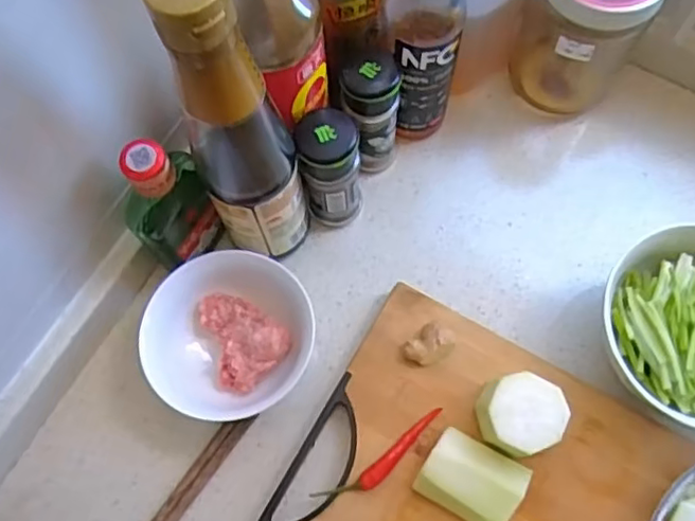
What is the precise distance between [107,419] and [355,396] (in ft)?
0.573

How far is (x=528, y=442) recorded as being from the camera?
0.379m

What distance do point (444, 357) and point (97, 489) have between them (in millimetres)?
251

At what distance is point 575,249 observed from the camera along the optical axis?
1.613ft

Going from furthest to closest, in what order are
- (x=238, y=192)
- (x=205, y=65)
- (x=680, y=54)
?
(x=680, y=54)
(x=238, y=192)
(x=205, y=65)

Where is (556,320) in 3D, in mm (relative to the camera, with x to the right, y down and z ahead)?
(153, 44, 472)

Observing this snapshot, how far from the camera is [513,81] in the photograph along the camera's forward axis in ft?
1.735

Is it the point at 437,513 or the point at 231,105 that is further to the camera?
the point at 437,513

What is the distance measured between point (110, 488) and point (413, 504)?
205mm

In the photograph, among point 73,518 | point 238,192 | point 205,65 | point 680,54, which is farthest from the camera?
point 680,54

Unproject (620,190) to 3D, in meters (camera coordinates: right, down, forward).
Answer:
(0.213, -0.055, 0.505)

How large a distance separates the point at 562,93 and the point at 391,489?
1.104 feet

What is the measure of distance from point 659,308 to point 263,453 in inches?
10.89

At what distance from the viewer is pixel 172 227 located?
0.435 meters

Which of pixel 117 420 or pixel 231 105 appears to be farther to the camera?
pixel 117 420

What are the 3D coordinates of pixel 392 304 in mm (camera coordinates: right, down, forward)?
(32, 31, 459)

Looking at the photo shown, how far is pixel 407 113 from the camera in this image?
1.586ft

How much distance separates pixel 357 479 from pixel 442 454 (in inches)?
2.29

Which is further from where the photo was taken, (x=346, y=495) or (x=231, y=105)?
(x=346, y=495)

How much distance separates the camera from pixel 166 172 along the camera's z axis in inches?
15.12

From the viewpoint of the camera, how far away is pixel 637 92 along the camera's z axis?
0.523 m

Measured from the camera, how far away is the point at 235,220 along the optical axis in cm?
41.0

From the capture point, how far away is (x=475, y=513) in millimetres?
396
